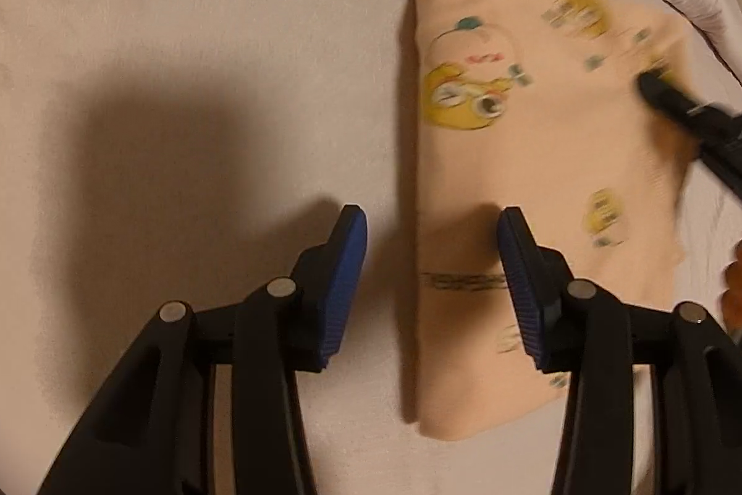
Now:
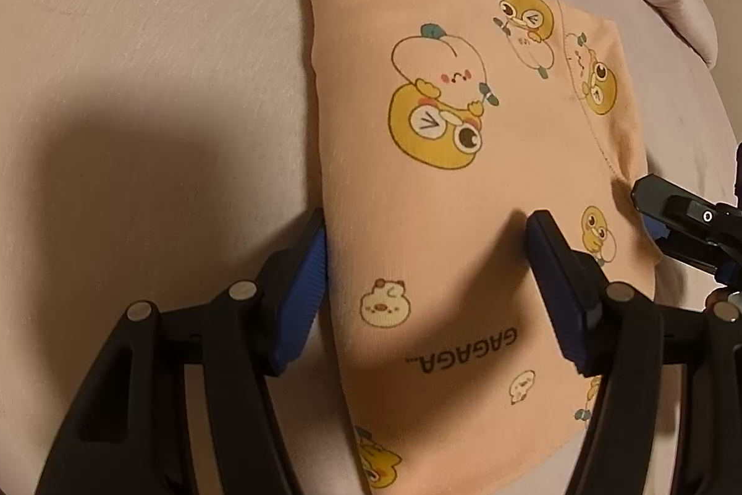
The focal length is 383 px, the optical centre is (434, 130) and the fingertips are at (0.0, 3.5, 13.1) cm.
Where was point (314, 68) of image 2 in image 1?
[418, 51]
